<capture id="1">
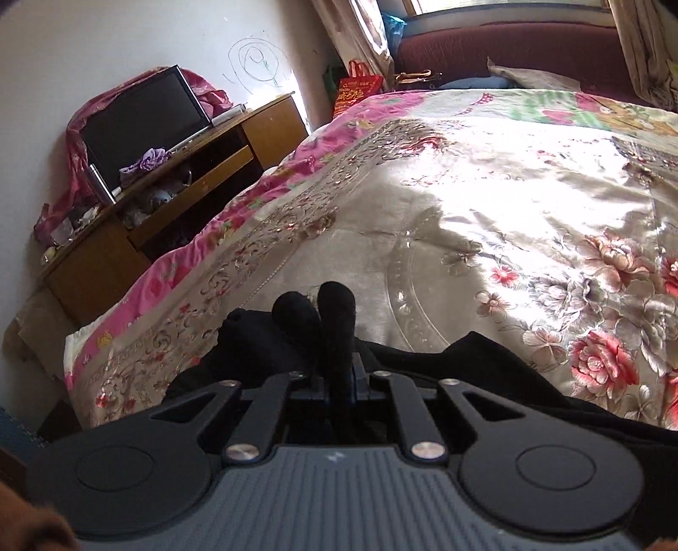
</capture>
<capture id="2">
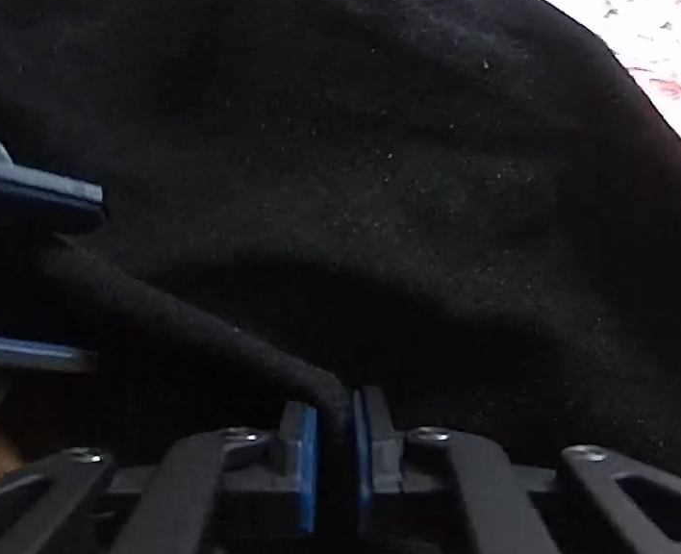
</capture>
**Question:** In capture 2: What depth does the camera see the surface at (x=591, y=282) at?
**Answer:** Approx. 0.178 m.

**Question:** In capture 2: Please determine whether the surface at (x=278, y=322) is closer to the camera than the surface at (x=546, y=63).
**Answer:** Yes.

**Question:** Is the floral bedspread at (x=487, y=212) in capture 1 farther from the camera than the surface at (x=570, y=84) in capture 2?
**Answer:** Yes.

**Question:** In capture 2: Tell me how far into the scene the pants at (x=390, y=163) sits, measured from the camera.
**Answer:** Approx. 0.199 m.

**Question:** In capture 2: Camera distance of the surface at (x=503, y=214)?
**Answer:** Approx. 0.189 m.

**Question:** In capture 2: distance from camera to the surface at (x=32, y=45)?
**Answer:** Approx. 0.242 m.

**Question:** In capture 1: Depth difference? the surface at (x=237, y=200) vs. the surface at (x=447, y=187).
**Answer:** Approx. 0.309 m.

